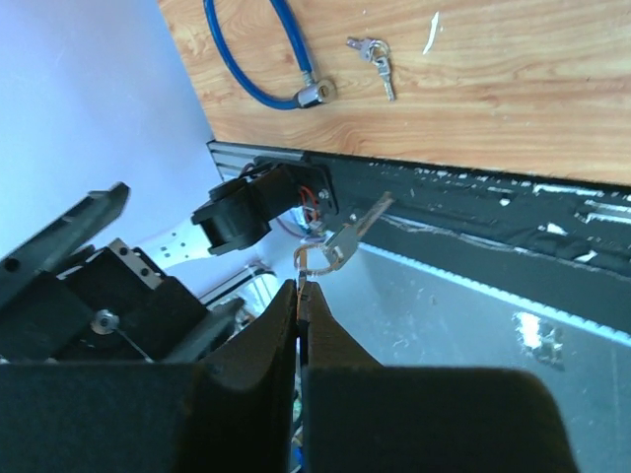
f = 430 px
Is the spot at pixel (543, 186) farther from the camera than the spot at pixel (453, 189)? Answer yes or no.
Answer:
no
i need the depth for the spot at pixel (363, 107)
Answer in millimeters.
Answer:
About 427 mm from the camera.
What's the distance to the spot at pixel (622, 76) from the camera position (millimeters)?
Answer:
236 mm, roughly.
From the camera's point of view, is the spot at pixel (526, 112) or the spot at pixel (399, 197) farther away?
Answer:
The spot at pixel (399, 197) is the more distant one.
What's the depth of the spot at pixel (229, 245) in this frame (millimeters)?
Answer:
It's roughly 554 mm from the lens.
